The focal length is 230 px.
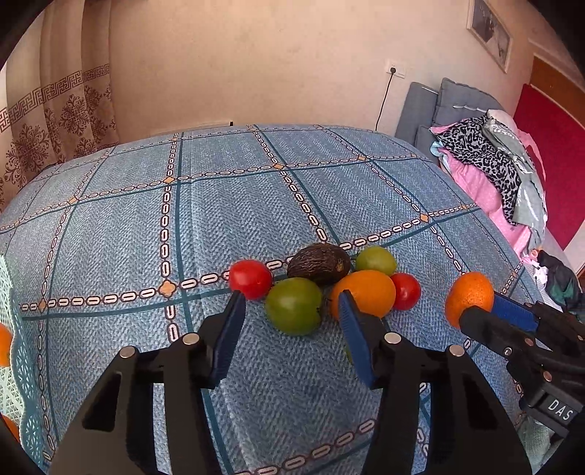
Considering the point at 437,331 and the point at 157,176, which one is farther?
the point at 157,176

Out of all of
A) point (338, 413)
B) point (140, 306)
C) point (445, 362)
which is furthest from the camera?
point (140, 306)

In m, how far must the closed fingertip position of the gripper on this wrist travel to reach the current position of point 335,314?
0.031

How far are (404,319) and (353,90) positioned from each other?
130.7 cm

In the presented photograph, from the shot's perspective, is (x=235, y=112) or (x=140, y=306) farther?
(x=235, y=112)

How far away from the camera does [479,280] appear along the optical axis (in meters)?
0.102

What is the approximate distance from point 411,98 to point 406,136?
0.915ft

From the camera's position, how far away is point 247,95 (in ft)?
2.997

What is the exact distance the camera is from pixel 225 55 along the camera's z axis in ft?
2.371

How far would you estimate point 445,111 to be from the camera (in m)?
1.051

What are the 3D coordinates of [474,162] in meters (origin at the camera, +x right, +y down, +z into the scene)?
(1.055, -0.443, 0.906)

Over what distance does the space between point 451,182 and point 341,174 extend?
0.756ft

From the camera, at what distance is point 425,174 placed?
11.60 inches

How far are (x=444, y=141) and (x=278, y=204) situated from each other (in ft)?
4.676

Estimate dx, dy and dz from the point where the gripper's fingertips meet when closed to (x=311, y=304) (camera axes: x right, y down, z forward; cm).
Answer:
(1.2, 0.0, -1.2)

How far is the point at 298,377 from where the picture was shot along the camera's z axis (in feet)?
0.376

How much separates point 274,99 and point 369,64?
605 mm

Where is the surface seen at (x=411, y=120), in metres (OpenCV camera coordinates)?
(0.810, -0.793, 1.181)

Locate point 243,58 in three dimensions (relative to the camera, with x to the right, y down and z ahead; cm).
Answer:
(-21.2, -82.7, 76.2)

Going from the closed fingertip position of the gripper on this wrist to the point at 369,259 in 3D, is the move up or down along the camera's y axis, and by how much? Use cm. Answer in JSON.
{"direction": "up", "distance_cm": 2.1}

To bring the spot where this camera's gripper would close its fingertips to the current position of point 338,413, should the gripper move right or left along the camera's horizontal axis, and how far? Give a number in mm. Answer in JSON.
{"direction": "right", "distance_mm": 29}

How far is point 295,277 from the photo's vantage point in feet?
0.425

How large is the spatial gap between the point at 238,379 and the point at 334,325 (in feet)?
0.234

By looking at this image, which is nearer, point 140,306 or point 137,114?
point 140,306

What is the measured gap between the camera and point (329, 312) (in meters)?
0.142

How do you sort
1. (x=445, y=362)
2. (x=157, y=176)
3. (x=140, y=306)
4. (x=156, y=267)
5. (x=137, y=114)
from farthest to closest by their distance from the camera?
1. (x=137, y=114)
2. (x=157, y=176)
3. (x=156, y=267)
4. (x=140, y=306)
5. (x=445, y=362)

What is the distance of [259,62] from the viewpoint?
800 mm
